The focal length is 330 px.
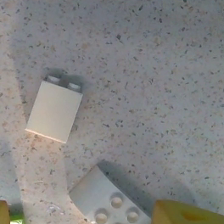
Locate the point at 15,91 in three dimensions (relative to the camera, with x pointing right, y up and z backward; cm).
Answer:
(-7.3, 1.5, -24.6)

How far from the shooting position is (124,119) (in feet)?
0.857

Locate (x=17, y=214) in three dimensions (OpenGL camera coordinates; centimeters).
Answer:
(-7.3, -7.9, -25.4)

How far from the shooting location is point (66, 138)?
0.787 ft

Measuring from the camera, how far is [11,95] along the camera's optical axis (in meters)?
0.246

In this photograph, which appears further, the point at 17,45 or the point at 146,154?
the point at 146,154

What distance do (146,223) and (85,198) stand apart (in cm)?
4.9

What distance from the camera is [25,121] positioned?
0.818 ft

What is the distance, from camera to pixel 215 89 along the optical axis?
270 millimetres

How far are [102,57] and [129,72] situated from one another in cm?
2.3

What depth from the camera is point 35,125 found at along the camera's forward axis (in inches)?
9.26

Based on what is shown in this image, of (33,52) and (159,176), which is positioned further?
(159,176)

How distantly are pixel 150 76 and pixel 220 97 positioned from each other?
5.8 cm

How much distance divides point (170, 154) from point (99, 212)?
7.2 centimetres

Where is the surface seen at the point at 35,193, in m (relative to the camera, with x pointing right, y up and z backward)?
(-0.060, -0.063, -0.256)

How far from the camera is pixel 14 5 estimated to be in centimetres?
23.9

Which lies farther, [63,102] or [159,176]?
[159,176]

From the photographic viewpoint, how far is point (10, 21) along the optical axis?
0.240 meters

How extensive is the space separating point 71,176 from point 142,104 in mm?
79

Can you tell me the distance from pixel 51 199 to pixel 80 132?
0.187 ft

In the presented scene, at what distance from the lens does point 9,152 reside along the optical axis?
250 mm
